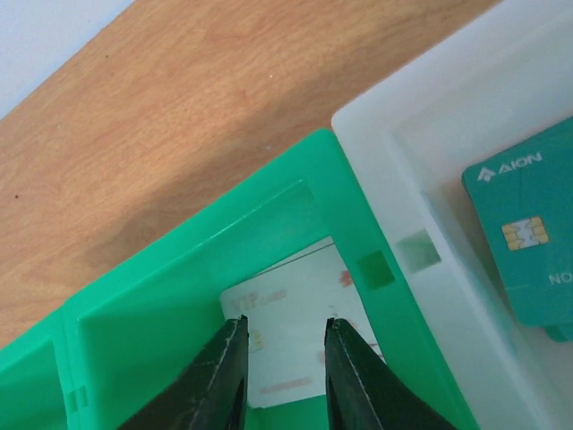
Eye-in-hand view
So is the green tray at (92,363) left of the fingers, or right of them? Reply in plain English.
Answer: I'd say left.
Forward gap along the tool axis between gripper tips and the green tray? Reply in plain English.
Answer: About 0.5 inches along the axis.
